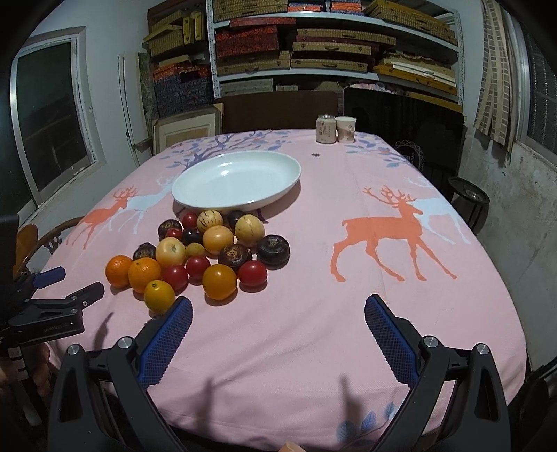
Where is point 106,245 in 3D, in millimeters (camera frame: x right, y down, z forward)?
(-319, 17, 298)

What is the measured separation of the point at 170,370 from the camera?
6.00 inches

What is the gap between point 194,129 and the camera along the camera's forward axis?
1395mm

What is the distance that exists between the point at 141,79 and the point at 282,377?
2081 mm

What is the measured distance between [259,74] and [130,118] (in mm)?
1060

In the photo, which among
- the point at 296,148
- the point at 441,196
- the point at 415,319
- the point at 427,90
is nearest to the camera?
the point at 415,319

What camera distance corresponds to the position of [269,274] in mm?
251

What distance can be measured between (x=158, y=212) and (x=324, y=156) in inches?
17.25

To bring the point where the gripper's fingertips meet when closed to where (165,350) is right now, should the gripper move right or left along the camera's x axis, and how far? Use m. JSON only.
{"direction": "left", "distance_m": 0.050}

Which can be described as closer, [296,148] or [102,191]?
[296,148]

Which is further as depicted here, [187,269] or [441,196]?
[441,196]

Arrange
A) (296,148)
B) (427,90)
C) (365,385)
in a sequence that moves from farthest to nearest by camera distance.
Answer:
(427,90), (296,148), (365,385)

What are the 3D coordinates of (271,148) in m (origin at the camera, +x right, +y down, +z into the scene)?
(-0.029, -0.268, 0.614)

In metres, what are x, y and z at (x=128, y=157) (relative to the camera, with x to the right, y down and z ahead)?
(-1.201, -0.629, 1.300)

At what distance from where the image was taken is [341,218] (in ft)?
1.079

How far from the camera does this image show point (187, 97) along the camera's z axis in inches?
53.89

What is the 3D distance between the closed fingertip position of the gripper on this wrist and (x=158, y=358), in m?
0.082

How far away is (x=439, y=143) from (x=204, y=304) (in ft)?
5.824

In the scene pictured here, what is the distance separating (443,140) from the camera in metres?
1.144

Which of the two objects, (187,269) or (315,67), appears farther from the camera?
(315,67)

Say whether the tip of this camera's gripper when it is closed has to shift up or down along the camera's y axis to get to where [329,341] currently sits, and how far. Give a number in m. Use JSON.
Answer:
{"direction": "down", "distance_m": 0.061}

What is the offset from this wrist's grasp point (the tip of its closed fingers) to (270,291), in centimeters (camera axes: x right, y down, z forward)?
(-1.2, 2.3, 10.3)

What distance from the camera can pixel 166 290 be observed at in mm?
199

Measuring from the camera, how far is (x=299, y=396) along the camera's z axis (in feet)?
0.453

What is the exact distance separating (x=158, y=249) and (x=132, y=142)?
1.656 m

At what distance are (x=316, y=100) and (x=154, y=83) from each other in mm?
1416

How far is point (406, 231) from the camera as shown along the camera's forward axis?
0.956 ft
